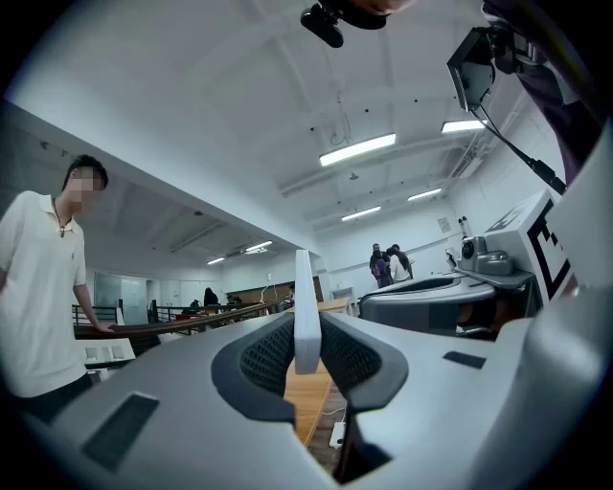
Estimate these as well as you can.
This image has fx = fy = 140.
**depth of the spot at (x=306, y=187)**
13 feet

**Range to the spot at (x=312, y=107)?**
7 feet

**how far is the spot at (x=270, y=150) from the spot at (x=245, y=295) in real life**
21 feet

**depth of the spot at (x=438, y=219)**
17 feet

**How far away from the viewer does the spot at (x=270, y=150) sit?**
9 feet

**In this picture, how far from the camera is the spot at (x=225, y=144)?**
6 feet

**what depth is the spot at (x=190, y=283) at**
18 feet

